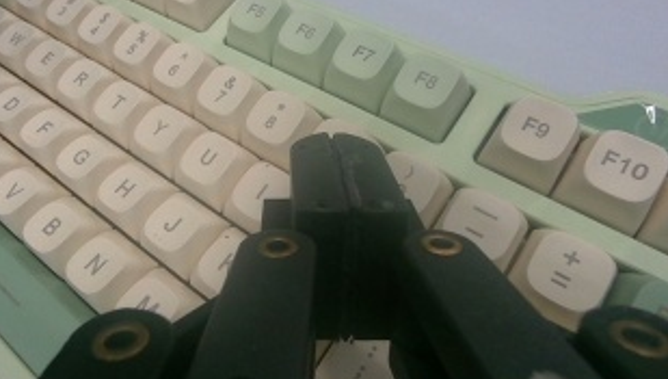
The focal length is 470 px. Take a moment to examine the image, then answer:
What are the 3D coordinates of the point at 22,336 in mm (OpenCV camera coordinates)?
(-74, 35, 107)

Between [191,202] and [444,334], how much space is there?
0.259ft

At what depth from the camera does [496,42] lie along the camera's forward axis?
0.177 meters

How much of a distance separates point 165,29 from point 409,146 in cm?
9.2

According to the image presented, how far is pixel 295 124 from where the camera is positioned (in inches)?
4.74

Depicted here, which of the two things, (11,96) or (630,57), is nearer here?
(11,96)

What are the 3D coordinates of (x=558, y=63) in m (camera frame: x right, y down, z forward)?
(0.078, -0.044, 0.170)

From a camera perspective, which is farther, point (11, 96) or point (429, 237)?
point (11, 96)

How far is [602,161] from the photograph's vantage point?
0.345 feet

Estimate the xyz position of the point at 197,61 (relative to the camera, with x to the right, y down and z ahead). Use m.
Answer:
(-0.040, -0.037, 0.134)

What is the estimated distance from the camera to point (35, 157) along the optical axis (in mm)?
132

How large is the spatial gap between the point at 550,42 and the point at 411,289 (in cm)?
14.2

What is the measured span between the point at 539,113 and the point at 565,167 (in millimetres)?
14

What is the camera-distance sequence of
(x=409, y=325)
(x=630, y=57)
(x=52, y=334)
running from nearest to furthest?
(x=409, y=325), (x=52, y=334), (x=630, y=57)

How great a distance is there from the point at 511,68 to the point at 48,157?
0.154 m

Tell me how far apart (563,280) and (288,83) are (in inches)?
3.35

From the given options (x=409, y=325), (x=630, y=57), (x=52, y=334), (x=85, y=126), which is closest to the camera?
(x=409, y=325)

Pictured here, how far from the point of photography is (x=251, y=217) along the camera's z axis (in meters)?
0.113

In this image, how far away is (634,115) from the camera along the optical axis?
119 mm

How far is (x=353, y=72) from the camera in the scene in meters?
0.125

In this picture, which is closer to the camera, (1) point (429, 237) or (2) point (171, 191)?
(1) point (429, 237)

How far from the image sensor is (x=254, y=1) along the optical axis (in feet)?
0.461

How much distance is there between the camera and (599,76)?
0.165 metres
